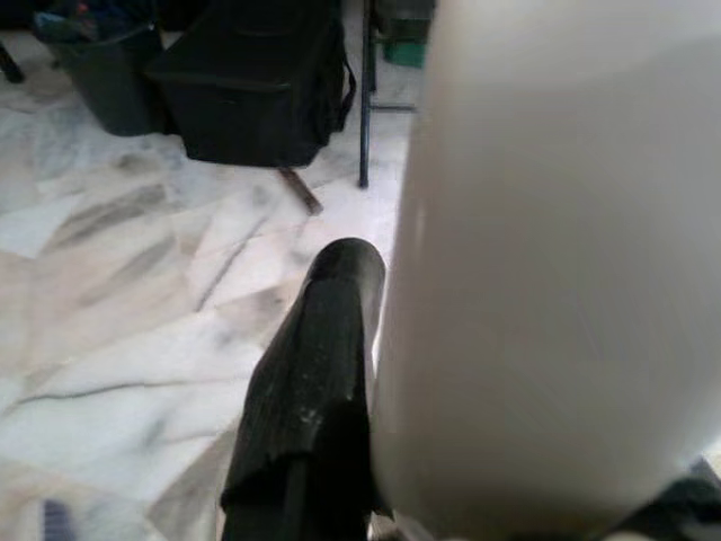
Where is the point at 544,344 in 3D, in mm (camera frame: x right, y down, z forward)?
(24, 11, 60)

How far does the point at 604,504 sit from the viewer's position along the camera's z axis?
0.213 feet

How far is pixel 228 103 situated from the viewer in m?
1.006

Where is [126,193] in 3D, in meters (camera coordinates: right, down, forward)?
(-0.572, -0.171, 1.108)

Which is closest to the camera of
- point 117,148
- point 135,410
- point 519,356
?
point 519,356

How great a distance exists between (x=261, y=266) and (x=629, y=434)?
3.060 ft

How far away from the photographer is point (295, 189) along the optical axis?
3.612 feet

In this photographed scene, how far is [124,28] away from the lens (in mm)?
1060

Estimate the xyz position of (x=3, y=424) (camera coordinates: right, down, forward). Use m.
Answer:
(-0.614, 0.276, 0.783)

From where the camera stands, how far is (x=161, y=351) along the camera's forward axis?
85.1 centimetres

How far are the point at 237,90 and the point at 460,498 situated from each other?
1030mm

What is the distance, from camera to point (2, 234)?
3.374 feet

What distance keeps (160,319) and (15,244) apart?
16.75 inches

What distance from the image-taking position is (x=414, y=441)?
69 mm

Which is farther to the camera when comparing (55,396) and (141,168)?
(141,168)

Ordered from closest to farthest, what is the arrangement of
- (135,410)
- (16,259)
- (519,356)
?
(519,356) < (135,410) < (16,259)

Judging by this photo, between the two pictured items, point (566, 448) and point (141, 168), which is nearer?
point (566, 448)

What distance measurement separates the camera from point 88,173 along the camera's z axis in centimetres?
115.8

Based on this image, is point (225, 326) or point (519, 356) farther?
point (225, 326)

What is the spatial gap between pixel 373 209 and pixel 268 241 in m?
0.251

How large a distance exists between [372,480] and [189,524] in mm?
745

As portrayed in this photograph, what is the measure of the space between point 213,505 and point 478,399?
29.74 inches

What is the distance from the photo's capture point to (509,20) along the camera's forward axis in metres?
0.057
